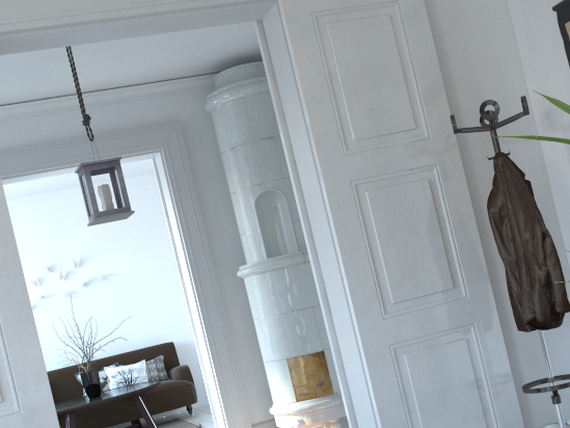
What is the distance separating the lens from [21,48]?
12.7 ft

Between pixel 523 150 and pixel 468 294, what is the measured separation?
77cm

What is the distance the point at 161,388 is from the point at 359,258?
6203 millimetres

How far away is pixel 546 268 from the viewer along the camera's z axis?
12.1 ft

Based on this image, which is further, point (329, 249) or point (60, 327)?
point (60, 327)

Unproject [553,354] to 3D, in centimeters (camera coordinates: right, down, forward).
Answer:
(125, 65, 421)

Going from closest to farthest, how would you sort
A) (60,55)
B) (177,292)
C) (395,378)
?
(395,378), (60,55), (177,292)

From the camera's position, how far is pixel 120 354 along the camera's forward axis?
10302mm

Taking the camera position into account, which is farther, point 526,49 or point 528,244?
point 526,49

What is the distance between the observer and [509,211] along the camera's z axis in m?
3.77

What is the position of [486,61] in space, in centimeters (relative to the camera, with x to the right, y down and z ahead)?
(93, -70, 432)

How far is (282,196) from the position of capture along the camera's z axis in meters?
6.58

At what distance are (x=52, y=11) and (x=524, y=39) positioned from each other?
6.93 ft

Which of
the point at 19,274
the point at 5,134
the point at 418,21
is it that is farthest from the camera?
the point at 5,134

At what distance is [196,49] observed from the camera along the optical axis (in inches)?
248

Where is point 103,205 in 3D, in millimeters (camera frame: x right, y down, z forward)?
(-991, -45, 5056)

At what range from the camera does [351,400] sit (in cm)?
417

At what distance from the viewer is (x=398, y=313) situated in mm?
3918

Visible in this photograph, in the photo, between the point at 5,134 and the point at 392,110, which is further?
the point at 5,134

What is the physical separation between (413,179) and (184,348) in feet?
23.4

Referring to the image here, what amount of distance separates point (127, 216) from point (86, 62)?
1337mm

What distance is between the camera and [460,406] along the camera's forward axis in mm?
3939

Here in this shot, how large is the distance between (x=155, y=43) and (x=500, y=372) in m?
3.16
